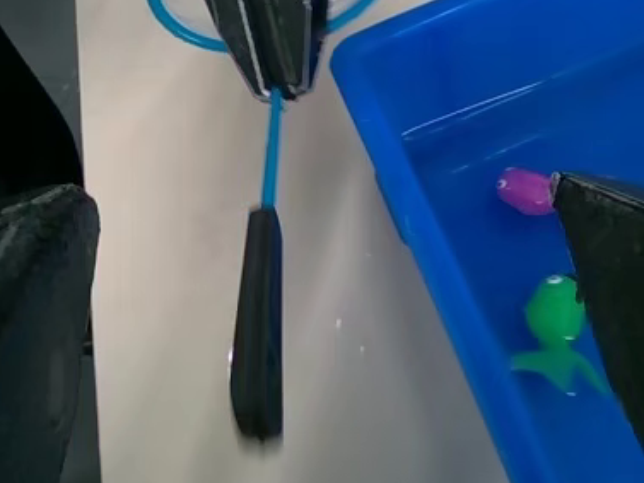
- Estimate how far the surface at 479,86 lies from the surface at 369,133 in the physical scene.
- 7.5 centimetres
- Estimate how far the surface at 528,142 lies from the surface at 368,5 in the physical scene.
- 14.8 centimetres
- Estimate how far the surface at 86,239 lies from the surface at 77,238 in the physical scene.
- 0.4 centimetres
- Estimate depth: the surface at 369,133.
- 21.2 centimetres
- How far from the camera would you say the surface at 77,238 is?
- 8.6 centimetres
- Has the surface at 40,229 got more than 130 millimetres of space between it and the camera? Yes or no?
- No
